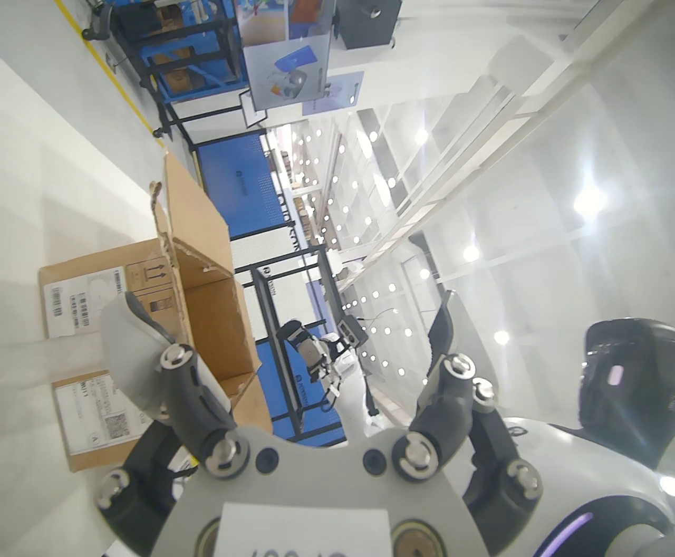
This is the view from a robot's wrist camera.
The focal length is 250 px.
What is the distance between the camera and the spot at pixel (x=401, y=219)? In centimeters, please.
565.9 cm or so.
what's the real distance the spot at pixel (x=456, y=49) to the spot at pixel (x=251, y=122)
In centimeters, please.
Roughly 305.2 cm.
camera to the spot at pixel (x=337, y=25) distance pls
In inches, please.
It's about 109.1 in away.
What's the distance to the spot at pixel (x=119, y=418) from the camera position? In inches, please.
It's roughly 10.2 in from the lens.
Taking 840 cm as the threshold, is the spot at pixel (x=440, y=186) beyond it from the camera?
no
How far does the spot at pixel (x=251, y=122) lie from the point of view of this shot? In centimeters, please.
The camera is 304.7 cm from the spot at pixel (x=251, y=122).
